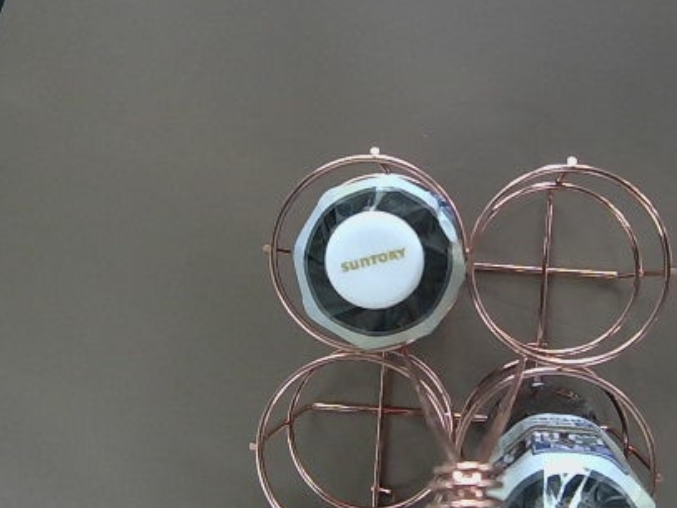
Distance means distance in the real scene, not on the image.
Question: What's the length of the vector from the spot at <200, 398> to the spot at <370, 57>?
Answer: 8.9 inches

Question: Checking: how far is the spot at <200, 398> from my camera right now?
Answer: 18.4 inches

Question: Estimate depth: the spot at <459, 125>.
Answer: 17.6 inches

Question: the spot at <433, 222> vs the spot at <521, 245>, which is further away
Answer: the spot at <521, 245>

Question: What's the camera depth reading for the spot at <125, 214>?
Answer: 18.9 inches

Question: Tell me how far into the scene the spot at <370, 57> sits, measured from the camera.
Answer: 18.1 inches

